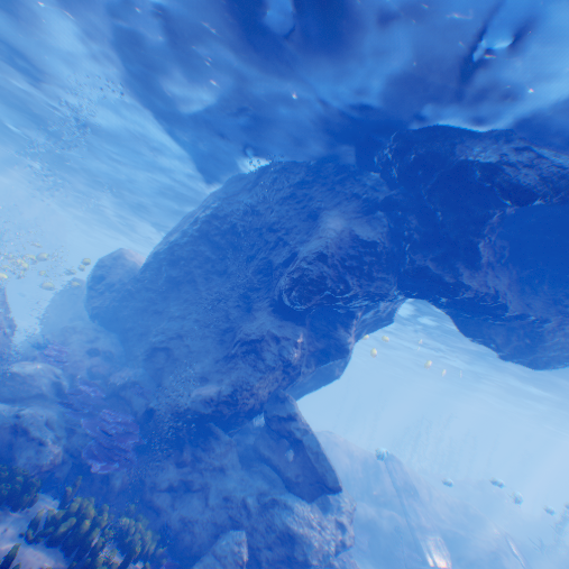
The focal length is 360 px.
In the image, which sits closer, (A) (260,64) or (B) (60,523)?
(B) (60,523)

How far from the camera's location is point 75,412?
10.9m

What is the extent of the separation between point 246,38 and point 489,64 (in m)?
5.01

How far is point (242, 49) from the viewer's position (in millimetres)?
8521

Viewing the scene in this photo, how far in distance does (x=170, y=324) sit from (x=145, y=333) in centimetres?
165

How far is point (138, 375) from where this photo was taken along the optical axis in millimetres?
12667

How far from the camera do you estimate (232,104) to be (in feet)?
34.7

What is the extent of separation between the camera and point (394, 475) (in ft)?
66.6

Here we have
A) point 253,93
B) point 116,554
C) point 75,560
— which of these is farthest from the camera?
point 253,93

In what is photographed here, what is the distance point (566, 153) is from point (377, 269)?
4730 mm

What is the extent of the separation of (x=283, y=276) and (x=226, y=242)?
3.50m

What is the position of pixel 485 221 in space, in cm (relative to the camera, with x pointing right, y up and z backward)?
(474, 147, -882)

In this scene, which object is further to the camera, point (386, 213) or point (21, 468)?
point (386, 213)

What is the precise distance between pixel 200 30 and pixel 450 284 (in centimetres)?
871

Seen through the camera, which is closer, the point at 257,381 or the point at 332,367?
the point at 257,381

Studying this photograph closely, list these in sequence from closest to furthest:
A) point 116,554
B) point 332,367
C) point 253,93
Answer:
point 116,554 → point 253,93 → point 332,367

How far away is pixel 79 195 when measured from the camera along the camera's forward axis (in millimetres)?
29556

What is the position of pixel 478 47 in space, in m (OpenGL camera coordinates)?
(3.36, 4.11, -6.57)

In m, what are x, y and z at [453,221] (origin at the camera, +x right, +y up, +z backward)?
(4.15, 1.53, -9.14)

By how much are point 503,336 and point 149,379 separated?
470 inches

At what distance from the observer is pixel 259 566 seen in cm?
894

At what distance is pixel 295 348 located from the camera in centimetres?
1131

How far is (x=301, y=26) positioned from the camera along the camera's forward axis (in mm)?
7414
